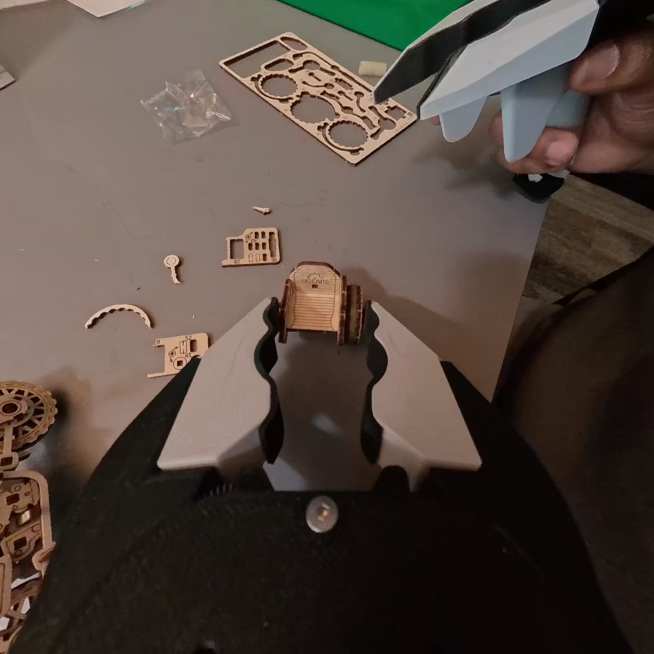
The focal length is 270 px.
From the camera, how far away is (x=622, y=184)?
9.29 inches

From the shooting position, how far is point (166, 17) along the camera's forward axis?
0.885ft

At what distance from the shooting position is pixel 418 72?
0.141m

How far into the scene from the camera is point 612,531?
0.404 ft

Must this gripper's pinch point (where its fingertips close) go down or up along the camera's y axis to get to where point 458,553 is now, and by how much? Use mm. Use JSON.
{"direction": "down", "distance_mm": 52}

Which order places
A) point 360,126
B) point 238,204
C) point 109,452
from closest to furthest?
point 109,452, point 238,204, point 360,126

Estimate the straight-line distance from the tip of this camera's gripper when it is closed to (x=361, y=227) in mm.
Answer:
81

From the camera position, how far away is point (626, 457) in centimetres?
13.0

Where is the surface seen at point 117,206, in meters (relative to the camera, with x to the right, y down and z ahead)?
(-0.145, -0.083, 0.190)

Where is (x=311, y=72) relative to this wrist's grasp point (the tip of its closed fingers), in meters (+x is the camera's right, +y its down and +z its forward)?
(-0.015, -0.224, 0.104)

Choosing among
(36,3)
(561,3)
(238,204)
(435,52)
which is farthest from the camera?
(36,3)

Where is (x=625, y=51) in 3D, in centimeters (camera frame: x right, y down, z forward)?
(13.0, -12.0, 11.9)

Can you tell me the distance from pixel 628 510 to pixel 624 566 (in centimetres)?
2.2

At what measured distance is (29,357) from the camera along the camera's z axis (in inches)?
5.92

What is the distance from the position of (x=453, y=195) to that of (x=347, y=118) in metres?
0.114

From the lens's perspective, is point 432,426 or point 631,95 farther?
point 631,95

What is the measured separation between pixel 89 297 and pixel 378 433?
189 mm

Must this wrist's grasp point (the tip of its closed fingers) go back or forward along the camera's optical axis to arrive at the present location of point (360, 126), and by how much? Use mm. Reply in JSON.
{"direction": "forward", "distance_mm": 86}

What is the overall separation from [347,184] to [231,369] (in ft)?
0.607

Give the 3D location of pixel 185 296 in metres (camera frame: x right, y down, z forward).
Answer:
(-0.088, -0.019, 0.171)

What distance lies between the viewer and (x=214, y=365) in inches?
3.53

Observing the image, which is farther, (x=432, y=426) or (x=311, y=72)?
(x=311, y=72)

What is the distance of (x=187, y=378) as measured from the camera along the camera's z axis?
84mm

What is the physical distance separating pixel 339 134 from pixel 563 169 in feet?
0.550

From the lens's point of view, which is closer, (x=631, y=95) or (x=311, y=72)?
(x=631, y=95)

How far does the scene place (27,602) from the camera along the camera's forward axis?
0.343 feet

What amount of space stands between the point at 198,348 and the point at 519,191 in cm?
27.5
